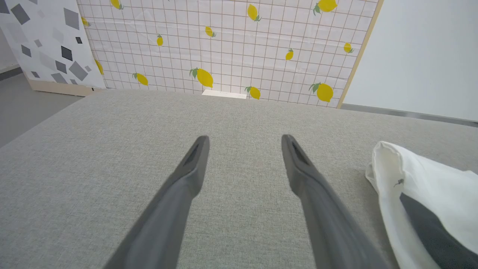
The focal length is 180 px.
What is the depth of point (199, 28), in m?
0.76
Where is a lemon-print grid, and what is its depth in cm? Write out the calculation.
Location: (251, 43)
Endpoints: (93, 53), (357, 53)
Size in the image = 357 - 93 = 264 px
Physical size: about 118.7 cm
Depth = focal length * physical size / size in the image = 180 * 118.7 / 264 = 80.9 cm
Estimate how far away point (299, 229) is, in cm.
17.8
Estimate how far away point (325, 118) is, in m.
0.35
